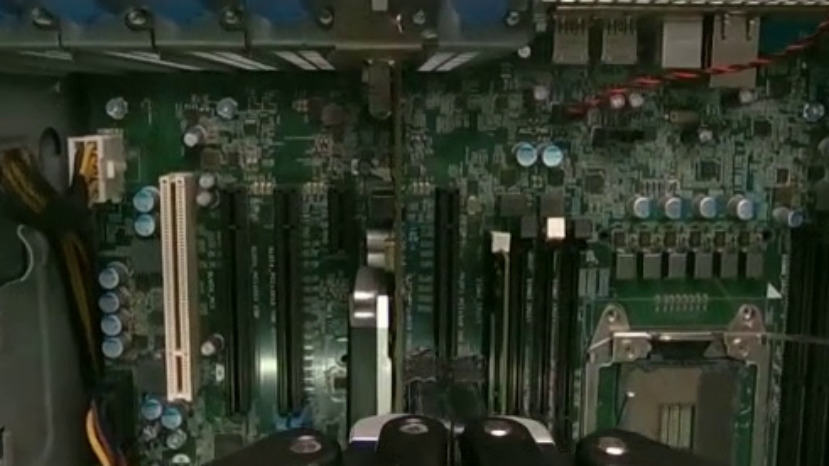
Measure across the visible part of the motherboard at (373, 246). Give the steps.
Real span: about 27.4 cm
Edges: (99, 247), (791, 245)
Span in pixels = sqrt((791 - 99)^2 + (247 - 245)^2) = 692 px
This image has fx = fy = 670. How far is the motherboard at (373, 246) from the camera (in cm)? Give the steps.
Distance = focal length * real span / span in pixels = 670 * 27.4 / 692 = 26.5 cm
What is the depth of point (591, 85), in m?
0.256
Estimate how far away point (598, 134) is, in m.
0.253
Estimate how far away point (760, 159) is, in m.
0.262
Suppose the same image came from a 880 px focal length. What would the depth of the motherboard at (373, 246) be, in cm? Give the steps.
Distance = focal length * real span / span in pixels = 880 * 27.4 / 692 = 34.8 cm
